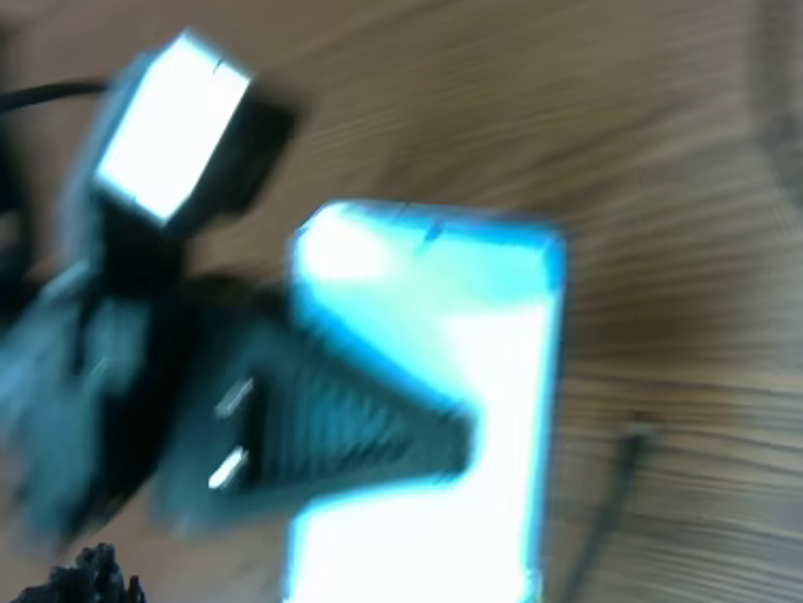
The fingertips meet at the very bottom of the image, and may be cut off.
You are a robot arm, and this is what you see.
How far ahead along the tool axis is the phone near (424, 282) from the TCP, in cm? Around 10.8 centimetres forward.
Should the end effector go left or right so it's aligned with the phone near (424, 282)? Left, that's it.
